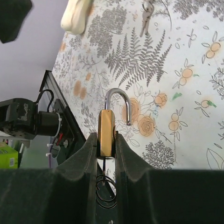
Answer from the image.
Give the depth of the point at (x=126, y=163) relative to the camera. A rough figure will do.
Answer: It's roughly 87 millimetres from the lens.
What's the distance to the point at (x=154, y=25) from the camera position? A rough figure will do.
Answer: 263 millimetres or so.
Work out how far the small brass padlock at (x=107, y=131) is from the point at (x=105, y=65). A rough figure will do.
Answer: That's roughly 256 millimetres.
Estimate the distance that separates the point at (x=157, y=16) and the point at (x=154, y=25). A rough figure will do.
Answer: They're about 13 millimetres apart.
quick check: the point at (x=105, y=65) or the small brass padlock at (x=107, y=131) closer to cam?
Answer: The small brass padlock at (x=107, y=131), I think.
Find the difference in distance from the camera, the point at (x=4, y=83) versus the point at (x=207, y=159). A rough figure will do.
Answer: 488 millimetres farther.
